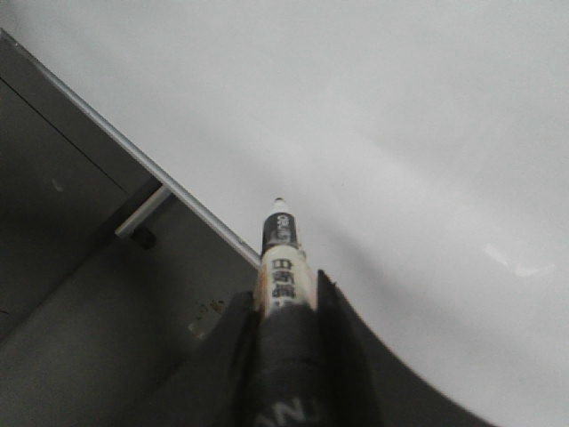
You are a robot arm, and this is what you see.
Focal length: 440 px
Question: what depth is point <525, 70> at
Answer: 206 millimetres.

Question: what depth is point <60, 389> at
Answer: 1117 millimetres.

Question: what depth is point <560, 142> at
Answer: 206 millimetres.

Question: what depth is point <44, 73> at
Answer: 647 millimetres.

